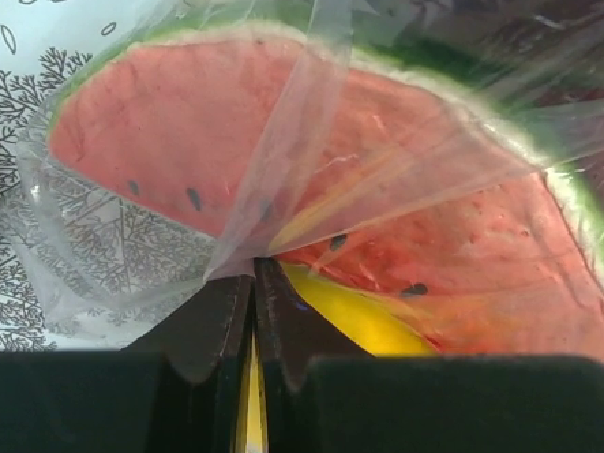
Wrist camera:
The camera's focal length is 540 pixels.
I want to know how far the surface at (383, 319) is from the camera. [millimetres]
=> About 144 mm
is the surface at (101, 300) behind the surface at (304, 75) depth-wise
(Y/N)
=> Y
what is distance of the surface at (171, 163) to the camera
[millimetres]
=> About 130 mm
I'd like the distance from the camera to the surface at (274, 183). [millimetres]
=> About 128 mm
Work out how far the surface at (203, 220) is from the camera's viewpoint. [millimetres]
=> About 141 mm
